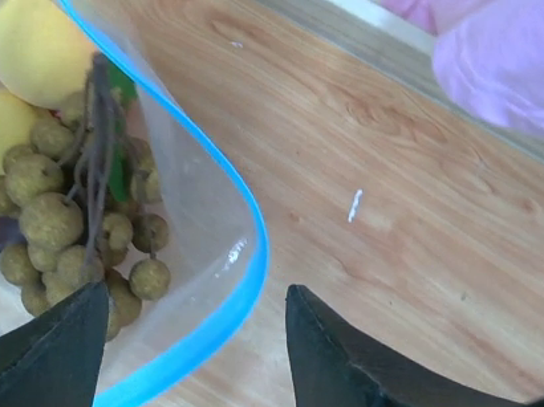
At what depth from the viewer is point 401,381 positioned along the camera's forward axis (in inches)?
3.18

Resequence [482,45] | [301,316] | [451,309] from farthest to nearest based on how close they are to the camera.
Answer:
[451,309] → [482,45] → [301,316]

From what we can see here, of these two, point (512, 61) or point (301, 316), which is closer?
point (301, 316)

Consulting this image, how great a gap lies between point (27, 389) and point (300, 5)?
1.192 ft

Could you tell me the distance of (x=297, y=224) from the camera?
398 millimetres

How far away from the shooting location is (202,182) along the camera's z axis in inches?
15.15

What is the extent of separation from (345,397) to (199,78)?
0.353 meters

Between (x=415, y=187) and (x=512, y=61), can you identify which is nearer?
(x=512, y=61)

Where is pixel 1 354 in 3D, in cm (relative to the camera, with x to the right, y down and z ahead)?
(-4.7, 2.7, 8.5)

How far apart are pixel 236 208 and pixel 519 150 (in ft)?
0.744

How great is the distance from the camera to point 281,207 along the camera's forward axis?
0.398 metres

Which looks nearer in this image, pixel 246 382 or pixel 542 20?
pixel 542 20

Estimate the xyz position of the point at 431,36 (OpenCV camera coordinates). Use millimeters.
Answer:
(109, -114, 373)

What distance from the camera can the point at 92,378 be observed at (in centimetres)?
12.4

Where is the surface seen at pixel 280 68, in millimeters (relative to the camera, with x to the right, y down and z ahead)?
(6, -106, 414)

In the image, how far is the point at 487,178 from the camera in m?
0.420

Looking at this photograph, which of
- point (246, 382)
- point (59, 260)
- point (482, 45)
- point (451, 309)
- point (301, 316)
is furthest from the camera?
point (451, 309)

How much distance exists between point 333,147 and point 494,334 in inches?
7.36

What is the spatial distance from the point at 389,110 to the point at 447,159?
0.059 meters

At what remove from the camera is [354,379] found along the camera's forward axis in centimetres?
8.1

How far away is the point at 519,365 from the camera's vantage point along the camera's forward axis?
1.320ft

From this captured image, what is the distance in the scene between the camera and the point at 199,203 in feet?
1.256

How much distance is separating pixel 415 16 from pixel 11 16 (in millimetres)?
297
